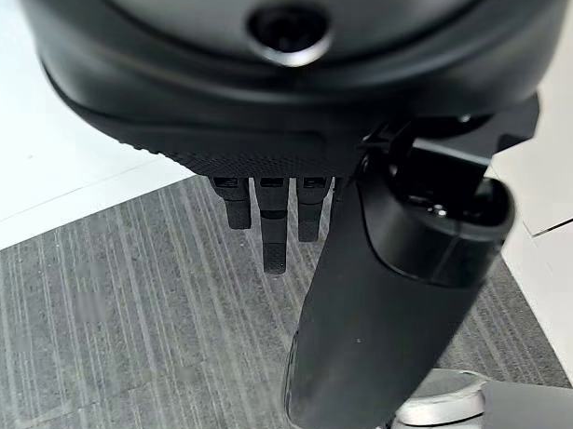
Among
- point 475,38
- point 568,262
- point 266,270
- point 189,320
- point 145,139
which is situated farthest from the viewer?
point 189,320

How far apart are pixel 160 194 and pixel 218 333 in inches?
12.78

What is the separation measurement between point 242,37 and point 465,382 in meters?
0.236

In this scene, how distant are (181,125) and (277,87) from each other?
2.2 cm

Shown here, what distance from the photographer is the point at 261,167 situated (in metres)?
0.074

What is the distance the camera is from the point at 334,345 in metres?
0.076

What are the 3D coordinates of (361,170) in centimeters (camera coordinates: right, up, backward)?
(1.7, 1.0, -6.2)

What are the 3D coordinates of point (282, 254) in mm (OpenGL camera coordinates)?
(-2, -25, -177)

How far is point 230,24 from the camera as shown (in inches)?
1.77

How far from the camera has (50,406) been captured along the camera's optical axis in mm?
513

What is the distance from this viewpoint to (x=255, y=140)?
6.3cm

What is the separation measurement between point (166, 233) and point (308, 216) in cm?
52.1

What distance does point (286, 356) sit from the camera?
0.503 m

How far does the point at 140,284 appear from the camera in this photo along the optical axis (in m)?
0.571

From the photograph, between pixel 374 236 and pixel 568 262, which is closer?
pixel 374 236

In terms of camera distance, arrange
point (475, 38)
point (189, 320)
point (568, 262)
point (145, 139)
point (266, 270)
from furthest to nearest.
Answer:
point (189, 320), point (568, 262), point (266, 270), point (145, 139), point (475, 38)

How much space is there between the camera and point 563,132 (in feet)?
1.198

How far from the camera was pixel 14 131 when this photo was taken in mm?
431

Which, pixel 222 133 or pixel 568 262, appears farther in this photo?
pixel 568 262

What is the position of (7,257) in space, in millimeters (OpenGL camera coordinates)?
(-598, -93, -618)

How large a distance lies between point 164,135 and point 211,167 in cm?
1.7

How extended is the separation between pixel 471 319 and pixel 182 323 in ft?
1.778

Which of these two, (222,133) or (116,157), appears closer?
(222,133)
